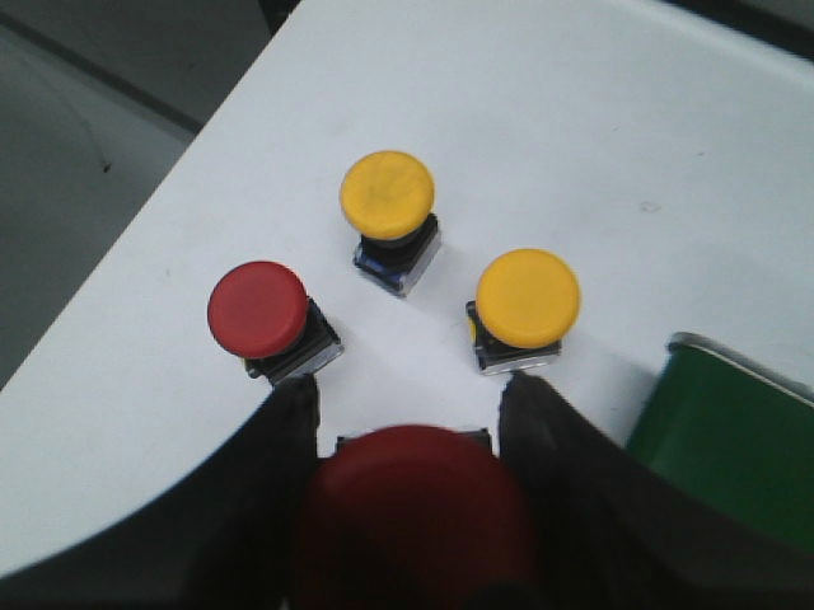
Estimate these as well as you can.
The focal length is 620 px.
In a depth map where nearer surfaces are rendered brighter, which of the red cap at (416, 517) or the red button at (258, 304) would appear brighter?

the red cap

To make 'the red button at (258, 304) is ___ the camera than the red cap at (416, 517)' true, which would you put in the blank, farther from or closer to?

farther from

Which object has less sideways clearance from the picture's right border, the red cap at (416, 517) or the red button at (258, 304)?

the red cap

